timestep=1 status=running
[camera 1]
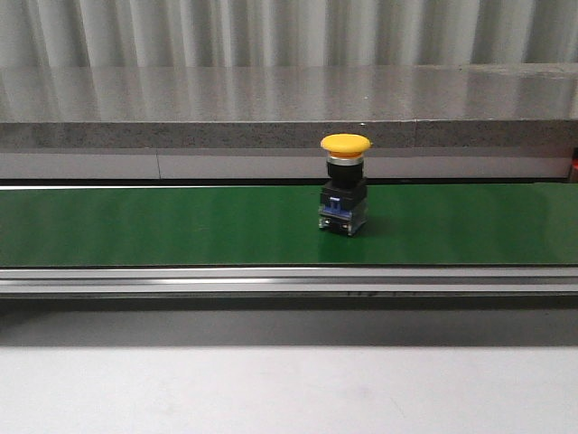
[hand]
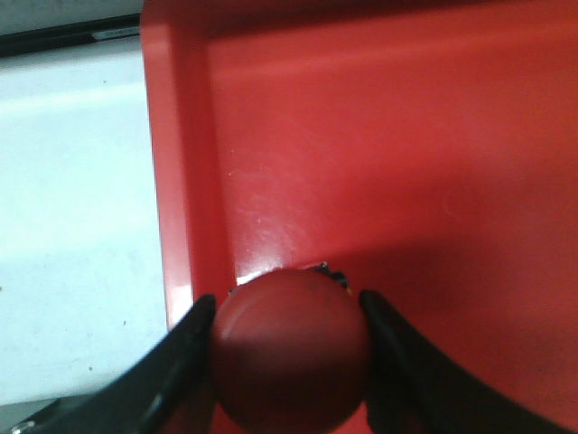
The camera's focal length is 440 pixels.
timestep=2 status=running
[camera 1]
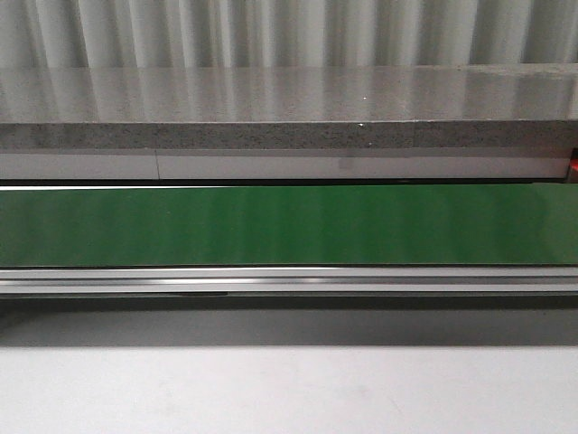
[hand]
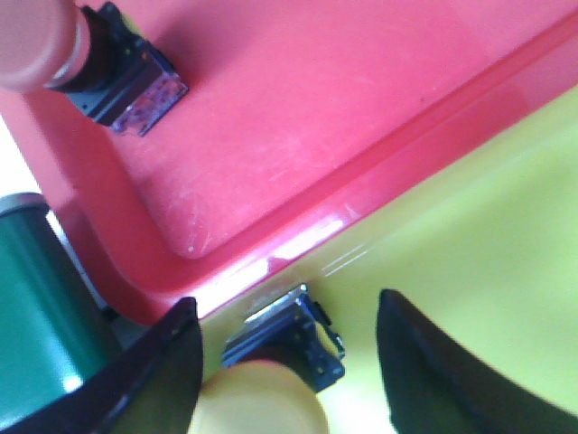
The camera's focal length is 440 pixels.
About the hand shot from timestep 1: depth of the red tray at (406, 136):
0.223 m.
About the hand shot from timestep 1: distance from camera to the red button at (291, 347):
0.091 m.
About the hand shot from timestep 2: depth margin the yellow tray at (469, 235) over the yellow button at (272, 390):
0.070 m.
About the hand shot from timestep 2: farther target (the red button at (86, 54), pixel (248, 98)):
Pixel (248, 98).
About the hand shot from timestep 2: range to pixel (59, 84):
0.143 m.
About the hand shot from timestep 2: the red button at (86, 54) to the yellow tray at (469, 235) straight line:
0.153 m.
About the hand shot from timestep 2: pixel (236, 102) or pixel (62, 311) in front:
Pixel (62, 311).
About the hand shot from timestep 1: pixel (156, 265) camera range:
0.224 m.
